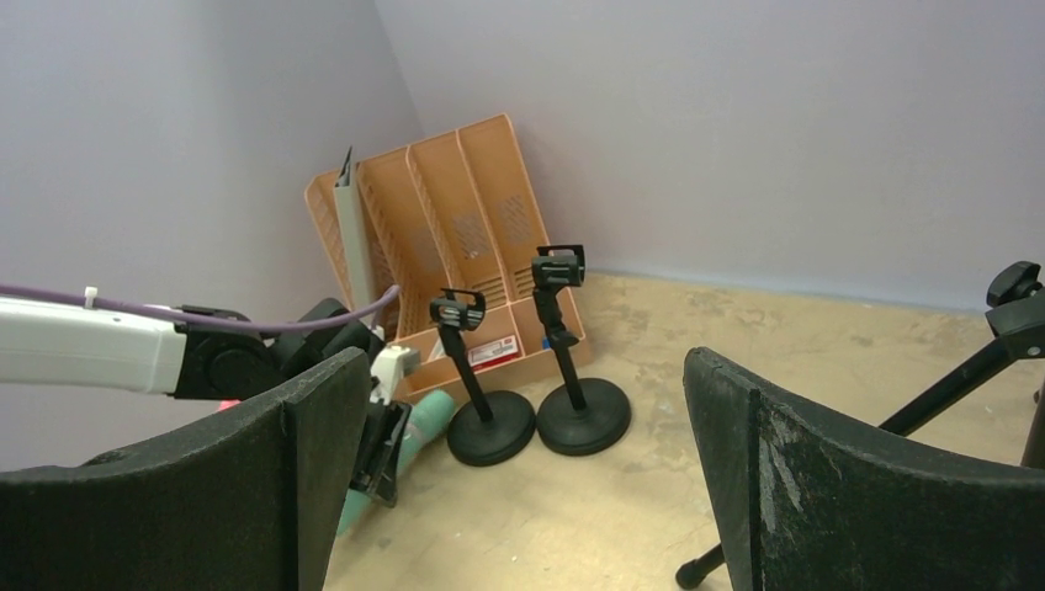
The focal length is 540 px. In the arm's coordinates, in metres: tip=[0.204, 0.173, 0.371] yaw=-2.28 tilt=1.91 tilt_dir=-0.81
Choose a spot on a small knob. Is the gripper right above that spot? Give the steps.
Small knob: pixel (1013, 286)
Spot straight below the gripper: below the image
Gap right in the image ~ 0.220 m
Gap up in the image ~ 0.109 m
Image right, in the arm's axes = (cos(yaw), sin(yaw)) = (cos(-2.28), sin(-2.28)) = (-0.651, -0.759)
Image up, in the arm's axes = (-sin(yaw), cos(yaw)) = (0.759, -0.651)
Move = gap right * image right + gap up * image up = 0.220 * (-0.651, -0.759) + 0.109 * (0.759, -0.651) = (-0.060, -0.238) m
Goal = tip + move = (0.204, 0.173) + (-0.060, -0.238) = (0.144, -0.065) m
Length of the move = sqrt((-0.060)**2 + (-0.238)**2) = 0.245 m
Lined up (within 0.02 m)? 0.245 >= 0.02, so no
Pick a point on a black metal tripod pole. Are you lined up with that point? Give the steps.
Black metal tripod pole: pixel (988, 362)
Spot straight below the gripper: below the image
Gap right in the image ~ 0.199 m
Gap up in the image ~ 0.090 m
Image right, in the arm's axes = (cos(yaw), sin(yaw)) = (cos(-2.28), sin(-2.28)) = (-0.651, -0.759)
Image up, in the arm's axes = (-sin(yaw), cos(yaw)) = (0.759, -0.651)
Move = gap right * image right + gap up * image up = 0.199 * (-0.651, -0.759) + 0.090 * (0.759, -0.651) = (-0.061, -0.210) m
Goal = tip + move = (0.204, 0.173) + (-0.061, -0.210) = (0.143, -0.037) m
Length of the move = sqrt((-0.061)**2 + (-0.210)**2) = 0.219 m
Lined up (within 0.02 m)? 0.219 >= 0.02, so no
